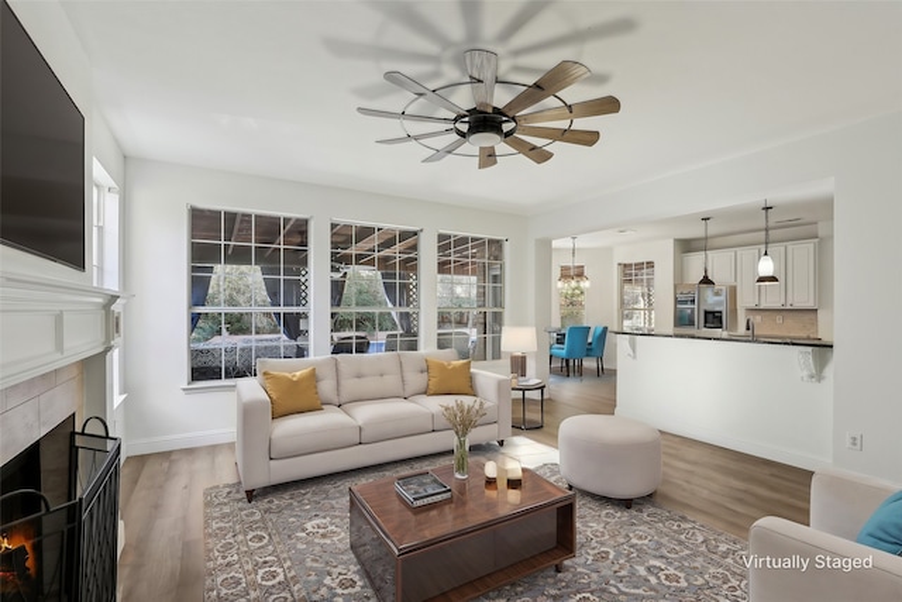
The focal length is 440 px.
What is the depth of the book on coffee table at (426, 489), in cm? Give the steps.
Edges: (399, 495), (445, 483)
Actual size ≈ 23.9 cm
Apparent size = sqrt((445 - 399)^2 + (495 - 483)^2) = 48 px
Depth = focal length * actual size / apparent size = 440 * 23.9 / 48 = 219.1 cm
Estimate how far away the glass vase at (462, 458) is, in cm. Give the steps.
Edges: (461, 437), (461, 479)
Actual size ≈ 23.6 cm
Apparent size = 479 - 437 = 42 px
Depth = focal length * actual size / apparent size = 440 * 23.6 / 42 = 247.2 cm
